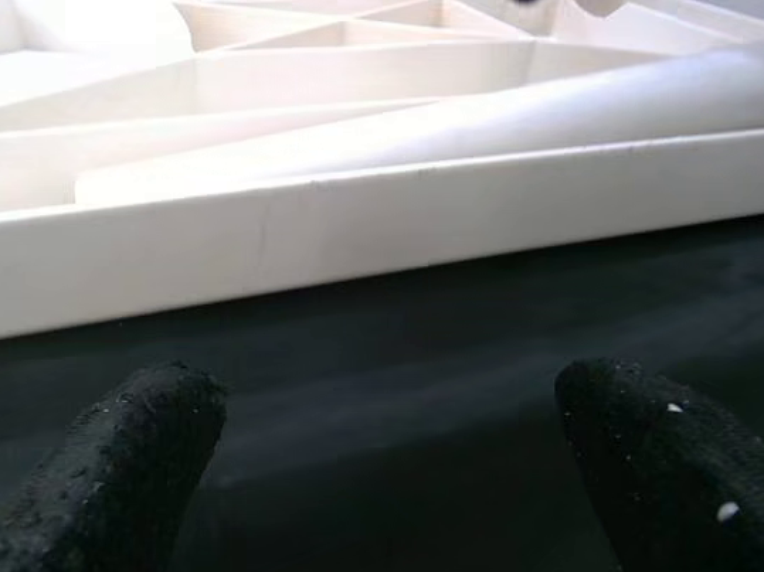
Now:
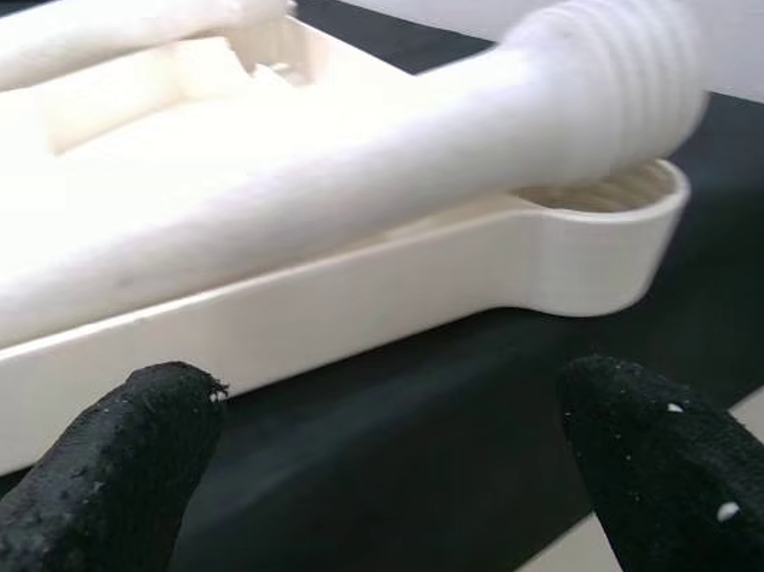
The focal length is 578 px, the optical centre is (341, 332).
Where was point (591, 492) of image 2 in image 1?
on the gripper
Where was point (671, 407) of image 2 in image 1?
on the gripper
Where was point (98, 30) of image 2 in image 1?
out of view
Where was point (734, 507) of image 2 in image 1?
on the gripper
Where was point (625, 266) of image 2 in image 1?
out of view
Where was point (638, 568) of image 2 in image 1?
on the gripper
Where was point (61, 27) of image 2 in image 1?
out of view
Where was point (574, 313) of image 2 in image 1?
out of view
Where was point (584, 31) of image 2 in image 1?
out of view
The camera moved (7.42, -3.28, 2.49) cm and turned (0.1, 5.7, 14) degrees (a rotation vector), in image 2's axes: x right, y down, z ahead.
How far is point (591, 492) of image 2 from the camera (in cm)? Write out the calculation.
Match in image 1: it moves with the camera, so can't triangulate
Estimated depth ~ 9.0 cm
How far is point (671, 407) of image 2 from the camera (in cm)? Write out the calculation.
Match in image 1: it moves with the camera, so can't triangulate
Estimated depth ~ 7.3 cm
